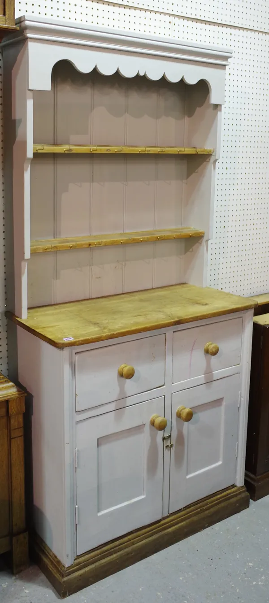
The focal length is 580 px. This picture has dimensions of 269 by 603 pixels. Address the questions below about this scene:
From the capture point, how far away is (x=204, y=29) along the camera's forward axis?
2.85 meters

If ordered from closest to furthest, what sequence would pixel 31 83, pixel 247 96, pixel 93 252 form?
pixel 31 83 < pixel 93 252 < pixel 247 96

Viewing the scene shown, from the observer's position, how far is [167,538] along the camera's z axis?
2467 mm

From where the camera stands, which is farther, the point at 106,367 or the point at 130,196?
the point at 130,196

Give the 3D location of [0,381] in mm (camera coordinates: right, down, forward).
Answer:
(-523, 312, 2275)

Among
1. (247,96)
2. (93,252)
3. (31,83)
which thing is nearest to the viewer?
(31,83)

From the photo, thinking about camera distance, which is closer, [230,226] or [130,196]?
[130,196]

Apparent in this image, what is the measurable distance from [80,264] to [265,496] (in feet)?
4.85

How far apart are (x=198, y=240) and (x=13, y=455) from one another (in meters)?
1.34

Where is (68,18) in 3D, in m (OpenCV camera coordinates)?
(-0.26, -1.14, 2.35)

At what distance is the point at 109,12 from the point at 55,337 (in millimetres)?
1429

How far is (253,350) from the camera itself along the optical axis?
2.78 m

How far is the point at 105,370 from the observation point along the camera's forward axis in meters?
2.16

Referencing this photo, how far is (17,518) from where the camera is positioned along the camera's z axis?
2277 millimetres

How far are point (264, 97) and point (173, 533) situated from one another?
228cm

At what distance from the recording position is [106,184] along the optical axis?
102 inches

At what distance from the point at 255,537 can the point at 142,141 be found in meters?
1.84

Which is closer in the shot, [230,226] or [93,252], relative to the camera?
[93,252]

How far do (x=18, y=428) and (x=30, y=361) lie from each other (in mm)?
259

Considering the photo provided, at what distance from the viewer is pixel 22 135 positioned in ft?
6.91

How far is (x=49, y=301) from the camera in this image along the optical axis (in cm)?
250

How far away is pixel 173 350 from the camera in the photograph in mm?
2375

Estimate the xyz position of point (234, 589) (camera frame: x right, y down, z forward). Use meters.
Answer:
(0.38, 1.11, 2.24)
